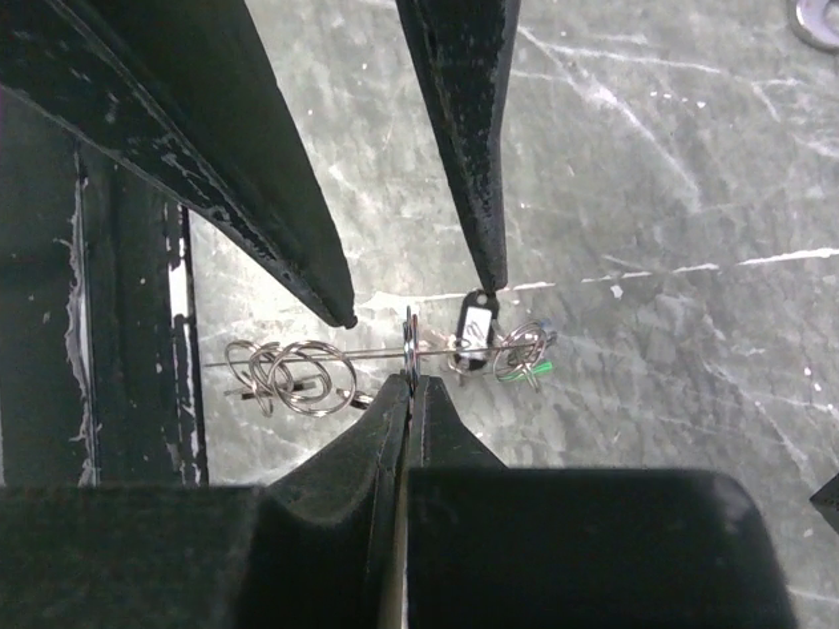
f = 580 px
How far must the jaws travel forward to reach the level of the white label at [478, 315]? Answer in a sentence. For the fingertips to be even with the white label at [478, 315], the arm must advance 0.141m.
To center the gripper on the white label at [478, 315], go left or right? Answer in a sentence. The lateral correction needed for the white label at [478, 315] is to the right.
